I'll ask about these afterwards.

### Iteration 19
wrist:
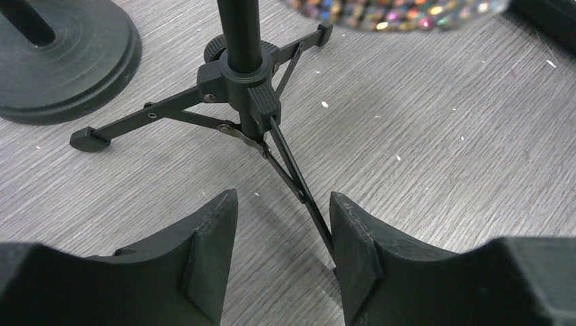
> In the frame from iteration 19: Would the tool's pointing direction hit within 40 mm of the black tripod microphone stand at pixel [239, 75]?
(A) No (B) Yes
(A)

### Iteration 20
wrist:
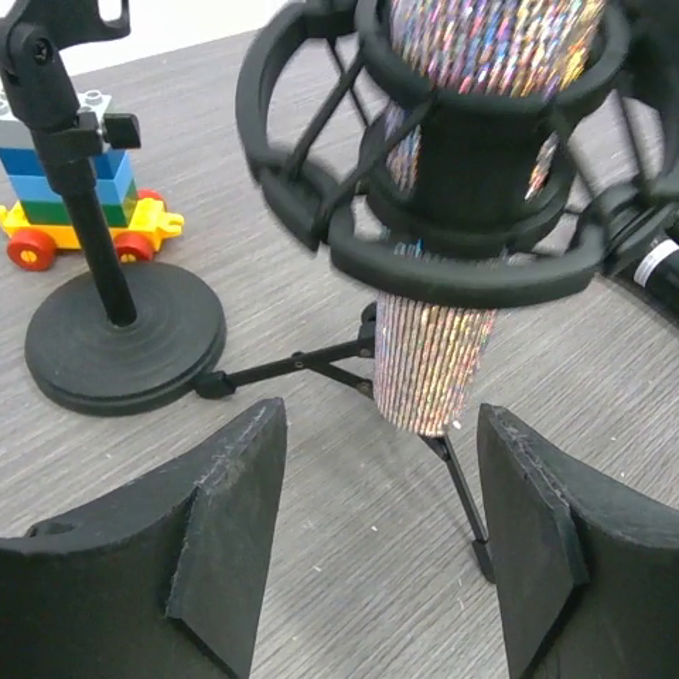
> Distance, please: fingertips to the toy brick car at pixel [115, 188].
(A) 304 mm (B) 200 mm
(A)
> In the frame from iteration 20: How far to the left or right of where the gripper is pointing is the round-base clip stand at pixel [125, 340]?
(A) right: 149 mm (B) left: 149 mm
(B)
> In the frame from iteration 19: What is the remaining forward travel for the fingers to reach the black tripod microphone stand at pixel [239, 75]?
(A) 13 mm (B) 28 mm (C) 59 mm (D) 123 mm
(B)
